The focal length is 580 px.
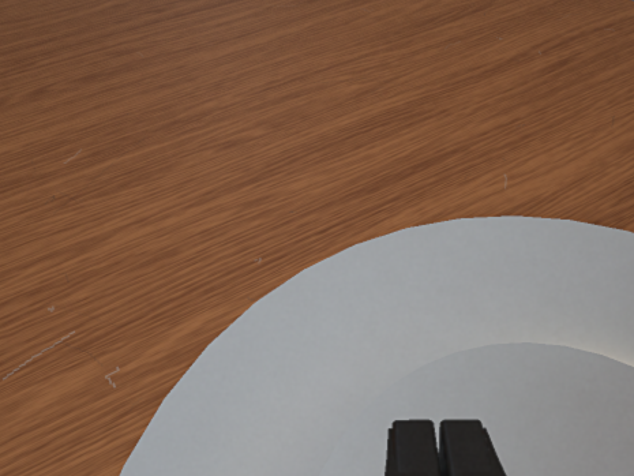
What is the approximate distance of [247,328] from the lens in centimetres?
21.6

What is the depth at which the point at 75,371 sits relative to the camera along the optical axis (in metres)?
0.229

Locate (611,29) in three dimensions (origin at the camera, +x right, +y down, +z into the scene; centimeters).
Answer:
(19.4, -13.7, 36.3)

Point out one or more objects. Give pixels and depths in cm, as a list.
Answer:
- plate (580,393): 19.3 cm

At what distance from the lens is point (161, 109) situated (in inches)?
13.49

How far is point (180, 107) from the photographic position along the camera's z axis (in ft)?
1.125

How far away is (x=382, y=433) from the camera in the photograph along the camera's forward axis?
193mm

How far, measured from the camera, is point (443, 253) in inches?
9.14

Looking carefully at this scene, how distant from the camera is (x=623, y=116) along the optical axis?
0.301 meters

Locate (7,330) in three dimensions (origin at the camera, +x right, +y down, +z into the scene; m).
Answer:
(-0.121, 0.037, 0.245)

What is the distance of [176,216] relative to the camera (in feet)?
0.922
